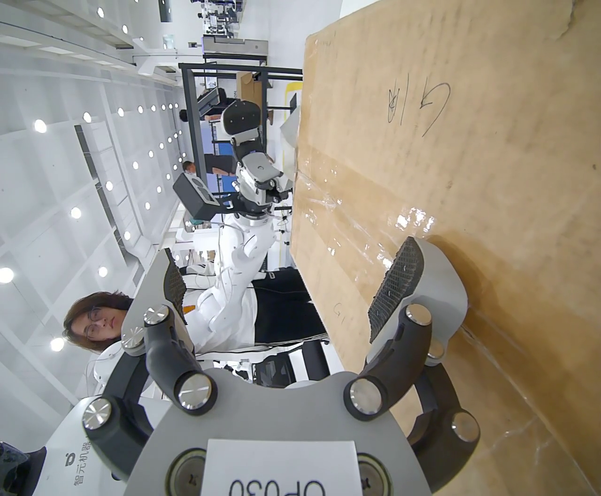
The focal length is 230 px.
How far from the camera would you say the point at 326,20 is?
5.566 ft

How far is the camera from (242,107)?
298 mm

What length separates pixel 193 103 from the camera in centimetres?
112.0

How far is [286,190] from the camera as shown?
337mm

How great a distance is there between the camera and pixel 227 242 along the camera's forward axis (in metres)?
0.464

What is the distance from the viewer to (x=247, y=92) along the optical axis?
1.131m

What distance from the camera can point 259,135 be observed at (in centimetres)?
33.2

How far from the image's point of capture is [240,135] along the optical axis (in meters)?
0.316

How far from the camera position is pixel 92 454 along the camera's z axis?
1.046ft
